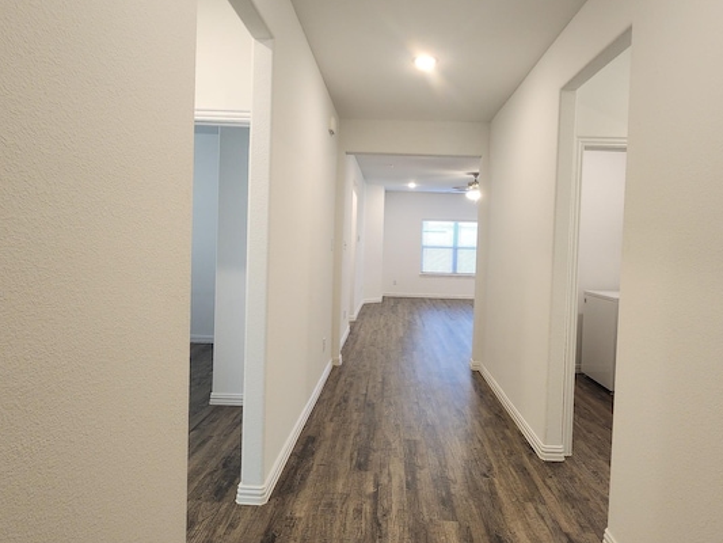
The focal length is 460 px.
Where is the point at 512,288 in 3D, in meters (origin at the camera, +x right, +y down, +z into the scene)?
(1.20, 0.13, 3.58)

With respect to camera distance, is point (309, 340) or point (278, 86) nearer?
point (278, 86)

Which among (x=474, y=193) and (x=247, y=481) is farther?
(x=474, y=193)

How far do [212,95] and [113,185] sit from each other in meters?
2.01

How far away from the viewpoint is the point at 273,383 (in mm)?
2316

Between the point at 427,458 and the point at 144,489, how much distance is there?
6.46ft

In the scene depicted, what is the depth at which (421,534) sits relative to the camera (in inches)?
79.2

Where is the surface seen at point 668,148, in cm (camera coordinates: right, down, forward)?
(105, -42, 151)

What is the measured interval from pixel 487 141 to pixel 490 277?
141 centimetres

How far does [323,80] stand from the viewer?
11.6 feet

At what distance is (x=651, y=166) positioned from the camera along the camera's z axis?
1.61 meters

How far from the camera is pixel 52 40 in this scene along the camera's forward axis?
0.76 m

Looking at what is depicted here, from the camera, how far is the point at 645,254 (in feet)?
5.43

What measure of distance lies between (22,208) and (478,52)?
2.85 meters

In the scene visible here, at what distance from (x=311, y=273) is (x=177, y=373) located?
2.04 m

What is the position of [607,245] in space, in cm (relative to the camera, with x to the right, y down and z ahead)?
(253, -27, 459)

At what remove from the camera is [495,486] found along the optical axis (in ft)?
7.99

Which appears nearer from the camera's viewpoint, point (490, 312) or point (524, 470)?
point (524, 470)

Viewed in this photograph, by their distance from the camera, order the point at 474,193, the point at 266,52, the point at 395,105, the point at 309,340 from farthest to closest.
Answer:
the point at 474,193
the point at 395,105
the point at 309,340
the point at 266,52

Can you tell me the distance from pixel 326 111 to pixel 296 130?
120 cm

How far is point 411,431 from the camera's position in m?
3.16

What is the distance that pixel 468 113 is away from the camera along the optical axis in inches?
170

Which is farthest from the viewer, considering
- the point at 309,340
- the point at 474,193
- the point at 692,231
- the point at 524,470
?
the point at 474,193
